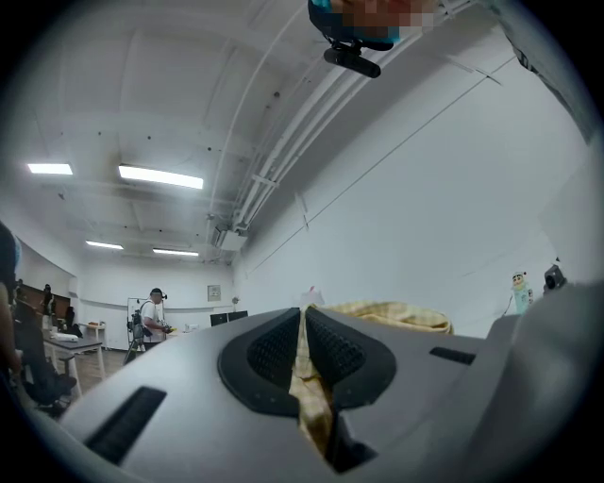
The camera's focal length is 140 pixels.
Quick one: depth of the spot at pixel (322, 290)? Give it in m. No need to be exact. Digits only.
1.5
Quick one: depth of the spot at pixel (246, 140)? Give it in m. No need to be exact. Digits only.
2.0
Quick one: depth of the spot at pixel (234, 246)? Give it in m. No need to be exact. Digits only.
3.5
